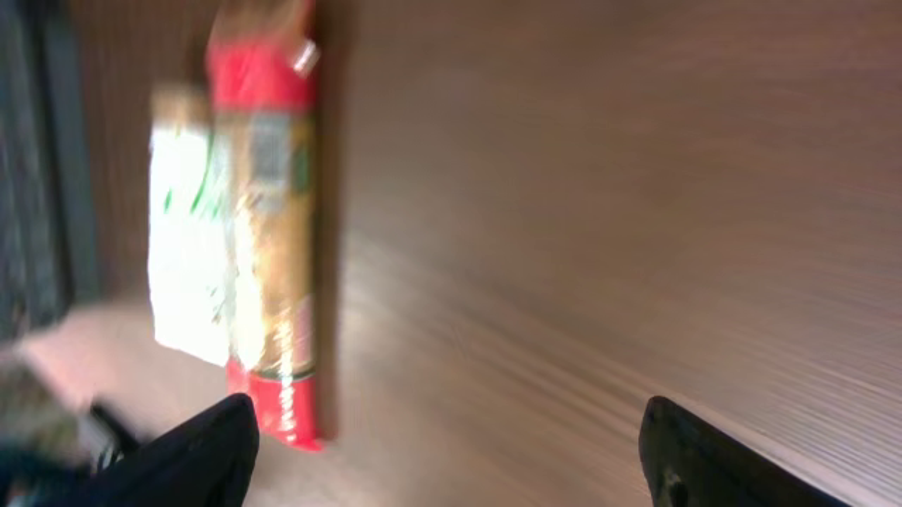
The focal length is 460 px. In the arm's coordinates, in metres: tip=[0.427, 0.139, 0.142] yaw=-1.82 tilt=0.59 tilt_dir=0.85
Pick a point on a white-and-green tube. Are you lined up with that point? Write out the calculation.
White-and-green tube: at (190, 241)
Going straight down, the gripper lands at: (606, 278)
Gap right in the picture: about -0.300 m
Gap up in the picture: about -0.002 m
Picture right, in the arm's axes = (cos(yaw), sin(yaw)) = (cos(-1.82), sin(-1.82)) = (-0.247, -0.969)
Picture up, in the arm's axes = (-sin(yaw), cos(yaw)) = (0.969, -0.247)
Move = gap right * picture right + gap up * picture up = -0.300 * (-0.247, -0.969) + (-0.002) * (0.969, -0.247) = (0.072, 0.291) m
New position = tip + move = (0.427, 0.139) + (0.072, 0.291) = (0.499, 0.430) m
Length of the move = sqrt(0.072^2 + 0.291^2) = 0.300 m
Lined up (within 0.02 m)? 0.300 >= 0.02, so no
